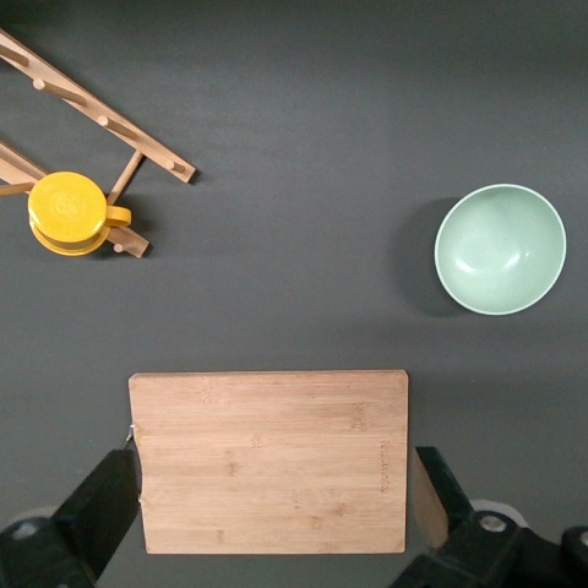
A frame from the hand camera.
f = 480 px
### With respect to the gripper, is the board at pixel <262, 462> located on the left or on the right?
left

### With 8 inches more along my pointing direction, would I still be short of the board at pixel <262, 462>? True or false?
true

